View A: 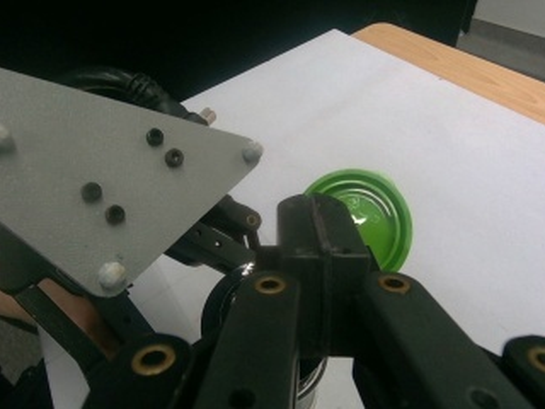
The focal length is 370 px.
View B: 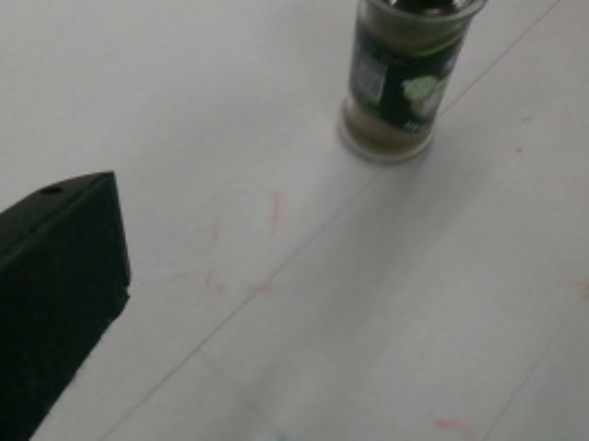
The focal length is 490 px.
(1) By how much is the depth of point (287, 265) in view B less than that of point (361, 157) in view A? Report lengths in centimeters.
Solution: 19.5 cm.
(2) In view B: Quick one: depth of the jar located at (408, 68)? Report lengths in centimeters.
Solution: 15.8 cm.
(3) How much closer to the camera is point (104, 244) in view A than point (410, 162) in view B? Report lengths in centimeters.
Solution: 13.6 cm.
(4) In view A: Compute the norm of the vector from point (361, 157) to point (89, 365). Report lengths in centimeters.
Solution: 32.3 cm.
